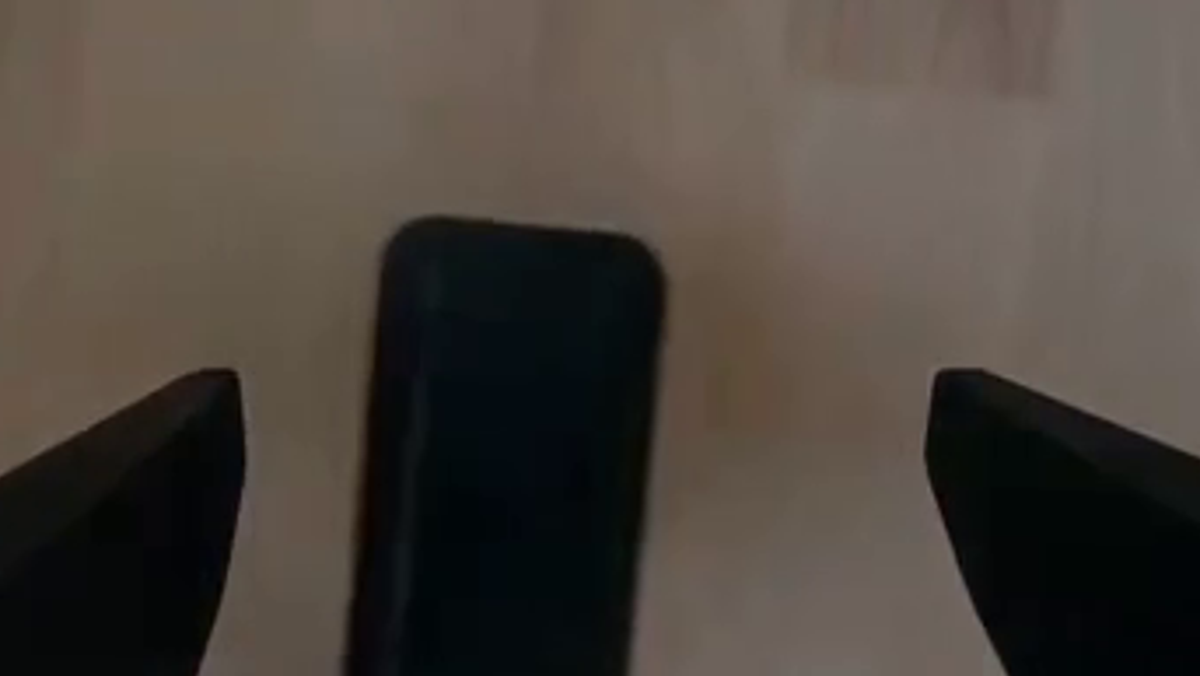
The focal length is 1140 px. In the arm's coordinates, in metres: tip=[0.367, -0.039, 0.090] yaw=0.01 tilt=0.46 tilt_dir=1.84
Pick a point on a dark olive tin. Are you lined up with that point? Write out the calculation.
Dark olive tin: pixel (505, 481)
Spot straight below the gripper: (611, 388)
Offset right in the picture ≈ -0.018 m
Offset up in the picture ≈ -0.016 m
Picture right, in the arm's axes = (cos(yaw), sin(yaw)) = (cos(0.01), sin(0.01)) = (1.000, 0.010)
Picture up, in the arm's axes = (-sin(yaw), cos(yaw)) = (-0.010, 1.000)
Move = offset right × picture right + offset up × picture up = -0.018 × (1.000, 0.010) + (-0.016) × (-0.010, 1.000) = (-0.018, -0.016) m
Target = tip + move = (0.367, -0.039) + (-0.018, -0.016) = (0.349, -0.055) m
Distance to move = √((-0.018)² + (-0.016)²) = 0.024 m
Lined up (within 0.02 m)? 0.024 ≥ 0.02, so no
